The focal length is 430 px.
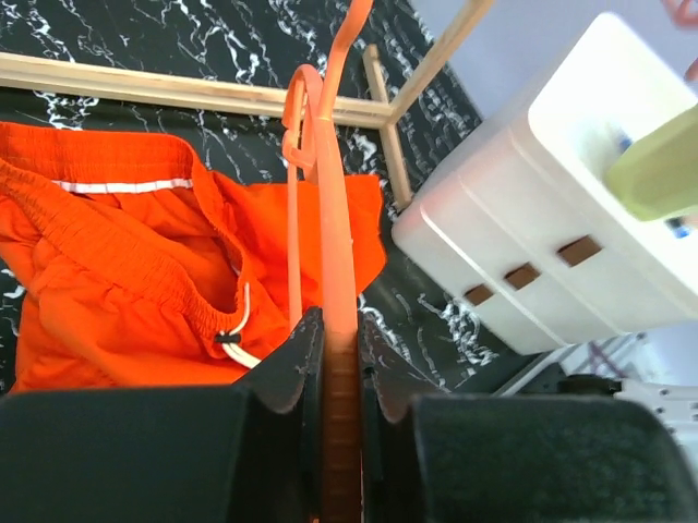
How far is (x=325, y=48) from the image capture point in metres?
0.648

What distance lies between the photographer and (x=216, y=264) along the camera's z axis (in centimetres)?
41.8

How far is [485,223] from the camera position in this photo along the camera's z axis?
0.461 metres

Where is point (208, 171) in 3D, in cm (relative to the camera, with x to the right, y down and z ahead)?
(-16.2, -10.8, 48.5)

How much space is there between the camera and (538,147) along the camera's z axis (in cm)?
36.8

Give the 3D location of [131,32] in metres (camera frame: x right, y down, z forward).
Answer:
(-0.274, -0.292, 0.525)

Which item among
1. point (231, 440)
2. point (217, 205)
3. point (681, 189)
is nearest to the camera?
point (231, 440)

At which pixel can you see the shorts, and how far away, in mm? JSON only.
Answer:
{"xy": [120, 272], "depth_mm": 383}

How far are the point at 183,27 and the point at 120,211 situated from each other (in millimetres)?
303

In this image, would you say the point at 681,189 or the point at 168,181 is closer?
the point at 681,189

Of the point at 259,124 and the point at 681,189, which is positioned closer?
the point at 681,189

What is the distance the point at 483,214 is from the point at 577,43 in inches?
7.28

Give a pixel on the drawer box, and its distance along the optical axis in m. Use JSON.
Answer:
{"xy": [524, 229], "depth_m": 0.437}

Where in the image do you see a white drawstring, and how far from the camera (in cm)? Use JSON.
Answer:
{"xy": [243, 323], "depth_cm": 37.7}

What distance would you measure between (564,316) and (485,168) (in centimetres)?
20.9

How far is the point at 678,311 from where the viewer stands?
0.406m

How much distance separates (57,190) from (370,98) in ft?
1.463

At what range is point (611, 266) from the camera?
40.9cm

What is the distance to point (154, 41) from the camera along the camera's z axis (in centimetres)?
53.4

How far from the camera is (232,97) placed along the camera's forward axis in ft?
1.702

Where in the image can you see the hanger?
(338, 218)

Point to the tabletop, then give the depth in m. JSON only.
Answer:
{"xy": [164, 44], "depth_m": 0.539}
